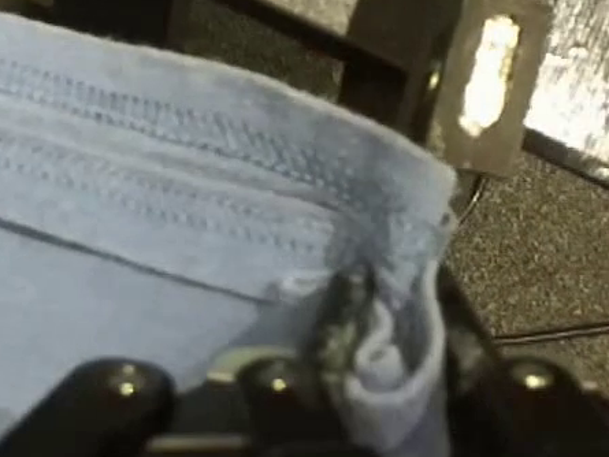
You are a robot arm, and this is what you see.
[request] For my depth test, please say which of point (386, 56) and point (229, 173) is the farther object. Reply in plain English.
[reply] Point (386, 56), I'd say.
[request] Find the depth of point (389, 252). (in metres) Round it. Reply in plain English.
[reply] Estimated at 0.17 meters.
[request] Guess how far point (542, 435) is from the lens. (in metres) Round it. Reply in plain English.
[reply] About 0.11 meters.
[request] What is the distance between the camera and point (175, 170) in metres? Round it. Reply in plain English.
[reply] Somewhere near 0.17 meters.
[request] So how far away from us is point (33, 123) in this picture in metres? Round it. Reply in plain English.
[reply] The depth is 0.17 meters.
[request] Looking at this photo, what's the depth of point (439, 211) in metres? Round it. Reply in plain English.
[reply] It's about 0.17 meters away.
